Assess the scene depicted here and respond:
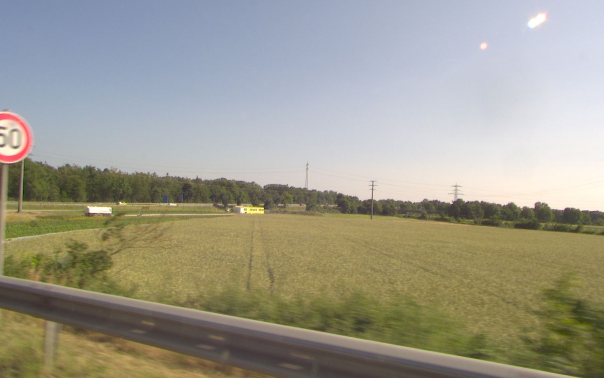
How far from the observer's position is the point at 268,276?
26.9 meters

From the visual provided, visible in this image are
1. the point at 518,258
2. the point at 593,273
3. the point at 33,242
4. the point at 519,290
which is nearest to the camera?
the point at 519,290

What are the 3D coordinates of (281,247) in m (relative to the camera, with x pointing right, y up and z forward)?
(-1.94, -5.38, 43.65)

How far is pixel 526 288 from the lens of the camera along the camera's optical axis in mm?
25154

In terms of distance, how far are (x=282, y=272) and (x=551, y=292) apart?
15.1 meters

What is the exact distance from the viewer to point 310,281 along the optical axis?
24970mm

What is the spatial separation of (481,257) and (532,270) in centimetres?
840

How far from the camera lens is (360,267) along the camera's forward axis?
3184cm

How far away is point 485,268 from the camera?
33328mm

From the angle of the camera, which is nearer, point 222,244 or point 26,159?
point 26,159

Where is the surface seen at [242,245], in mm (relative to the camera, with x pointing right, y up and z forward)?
(-5668, -5209, 43166)

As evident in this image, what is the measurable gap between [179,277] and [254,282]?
4161mm

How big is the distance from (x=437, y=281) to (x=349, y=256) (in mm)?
12432

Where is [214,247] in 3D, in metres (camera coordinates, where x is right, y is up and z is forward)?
(-7.68, -4.94, 39.54)

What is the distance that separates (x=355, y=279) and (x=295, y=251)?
1436 cm

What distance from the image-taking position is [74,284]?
29.2 ft

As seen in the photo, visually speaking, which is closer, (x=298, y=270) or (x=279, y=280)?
(x=279, y=280)

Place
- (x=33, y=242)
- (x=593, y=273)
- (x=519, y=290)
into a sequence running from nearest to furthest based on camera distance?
(x=519, y=290) < (x=593, y=273) < (x=33, y=242)

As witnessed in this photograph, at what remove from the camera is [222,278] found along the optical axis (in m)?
25.0

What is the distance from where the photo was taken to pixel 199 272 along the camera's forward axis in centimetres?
2662

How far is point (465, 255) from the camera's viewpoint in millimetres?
43181

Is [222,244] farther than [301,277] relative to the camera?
Yes

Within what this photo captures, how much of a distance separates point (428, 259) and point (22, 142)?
3595 cm
